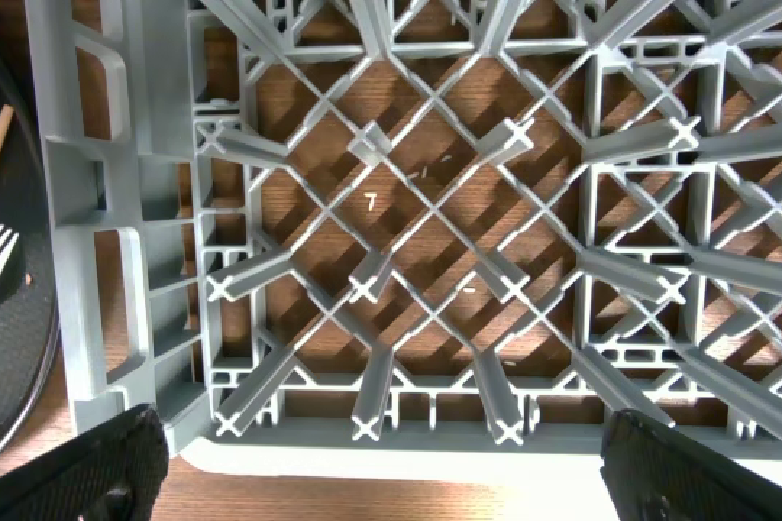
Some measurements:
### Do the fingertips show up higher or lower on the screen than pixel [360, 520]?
higher

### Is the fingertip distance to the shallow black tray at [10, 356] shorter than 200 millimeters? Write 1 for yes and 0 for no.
0

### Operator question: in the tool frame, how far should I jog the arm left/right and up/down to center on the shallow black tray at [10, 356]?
230 millimeters to the left, 101 millimeters down

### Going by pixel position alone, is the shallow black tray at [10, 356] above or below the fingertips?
above

